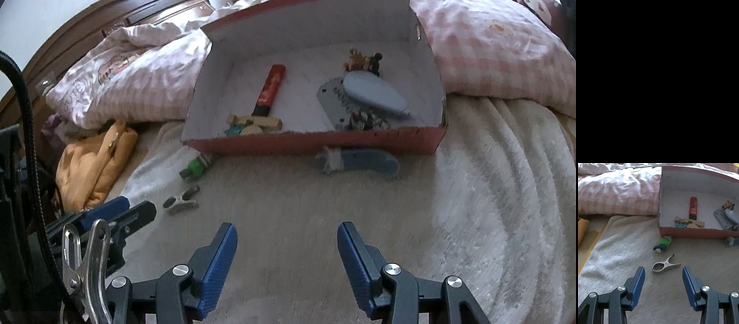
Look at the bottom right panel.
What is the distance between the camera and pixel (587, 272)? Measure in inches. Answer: 6.9
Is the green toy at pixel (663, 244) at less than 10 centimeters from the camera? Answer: Nope.
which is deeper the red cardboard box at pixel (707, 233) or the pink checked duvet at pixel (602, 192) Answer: pink checked duvet
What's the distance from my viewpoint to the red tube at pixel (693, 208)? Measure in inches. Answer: 9.6
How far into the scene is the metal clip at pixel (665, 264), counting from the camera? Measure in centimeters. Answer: 17.5
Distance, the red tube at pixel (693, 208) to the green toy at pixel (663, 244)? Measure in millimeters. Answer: 134
